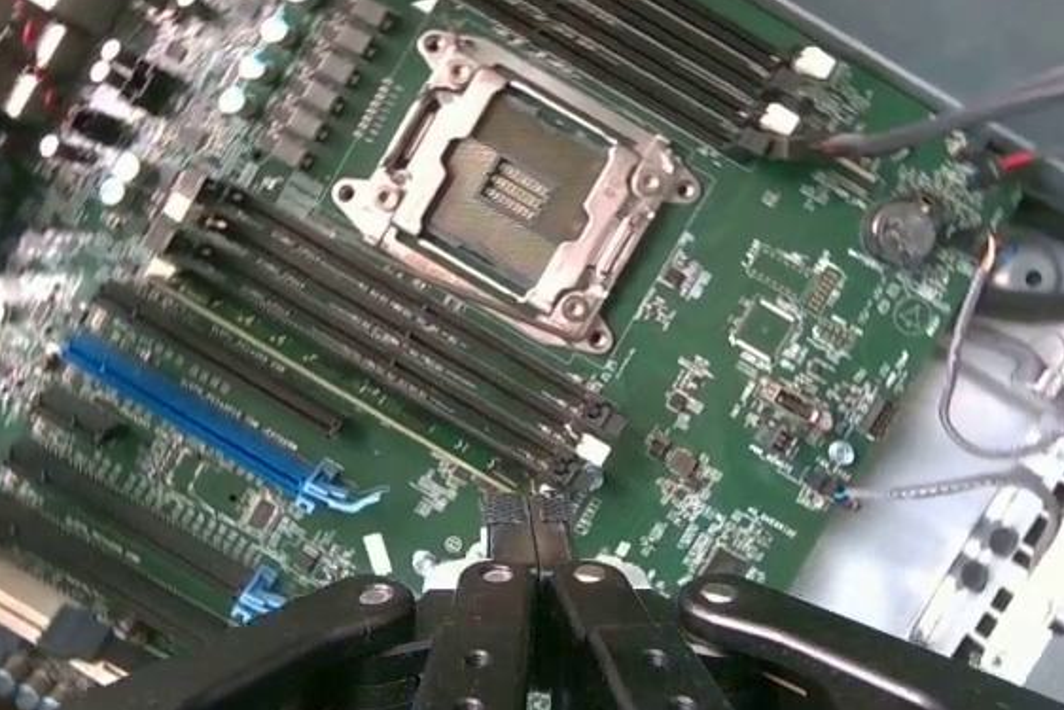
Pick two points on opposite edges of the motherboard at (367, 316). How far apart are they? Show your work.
Actual size ≈ 29.0 cm
Edges: (40, 128), (799, 566)
Size in the image = √((799 - 40)² + (566 - 128)²) = 876 px
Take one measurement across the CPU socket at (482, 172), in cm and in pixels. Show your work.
Actual size ≈ 8.4 cm
Edges: (402, 126), (630, 258)
Size in the image = √((630 - 402)² + (258 - 126)²) = 263 px
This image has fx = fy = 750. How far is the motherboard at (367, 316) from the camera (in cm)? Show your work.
Depth = focal length · actual size / size in the image = 750 · 29.0 / 876 = 24.8 cm
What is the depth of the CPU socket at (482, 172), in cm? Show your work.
Depth = focal length · actual size / size in the image = 750 · 8.4 / 263 = 24.0 cm
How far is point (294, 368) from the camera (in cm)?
24.5
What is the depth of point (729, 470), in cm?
24.3
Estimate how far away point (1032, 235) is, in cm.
25.6
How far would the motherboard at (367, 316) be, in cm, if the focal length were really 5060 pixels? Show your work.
Depth = focal length · actual size / size in the image = 5060 · 29.0 / 876 = 167.5 cm
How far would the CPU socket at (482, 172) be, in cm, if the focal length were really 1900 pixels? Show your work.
Depth = focal length · actual size / size in the image = 1900 · 8.4 / 263 = 60.7 cm
